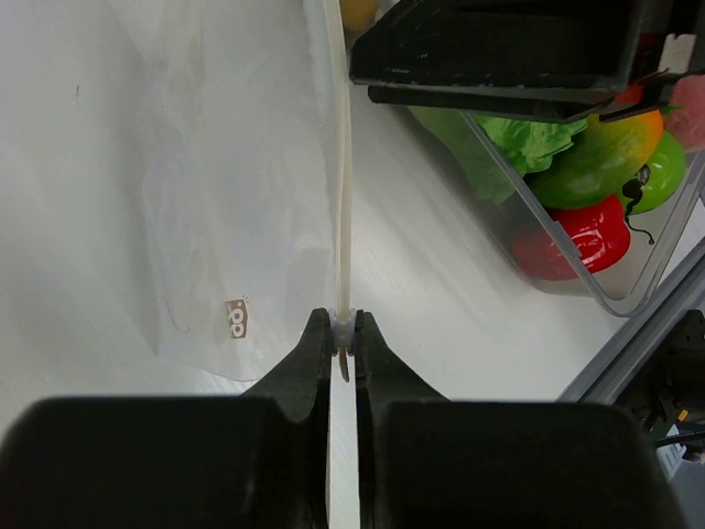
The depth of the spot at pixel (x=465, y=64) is 134 mm.
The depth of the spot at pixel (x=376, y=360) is 101 mm.
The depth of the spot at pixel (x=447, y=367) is 358 mm.
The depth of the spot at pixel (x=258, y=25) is 320 mm.
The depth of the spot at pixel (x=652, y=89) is 127 mm.
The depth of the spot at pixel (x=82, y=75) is 266 mm.
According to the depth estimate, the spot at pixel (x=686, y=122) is 401 mm from the camera.
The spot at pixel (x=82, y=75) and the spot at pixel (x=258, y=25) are 128 mm apart.
